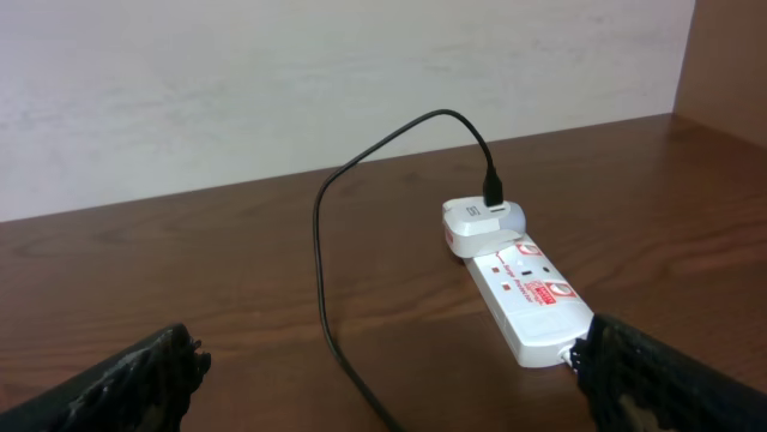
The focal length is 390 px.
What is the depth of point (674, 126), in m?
0.605
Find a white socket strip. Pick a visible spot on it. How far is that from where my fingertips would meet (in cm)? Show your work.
Where the fingertips would meet: pixel (379, 357), depth: about 9.5 cm
White socket strip: pixel (542, 313), depth: about 28.0 cm
Forward = object depth - fingertip depth = 28.0 - 9.5 = 18.5 cm
Right of the fingertips: about 11.7 cm
Down from the fingertips: about 3.7 cm
Straight-line distance = sqrt(forward^2 + right^2 + down^2) = sqrt(18.5^2 + 11.7^2 + 3.7^2) = 22.2 cm
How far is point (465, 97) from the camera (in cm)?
59.5
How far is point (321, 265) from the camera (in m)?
0.400
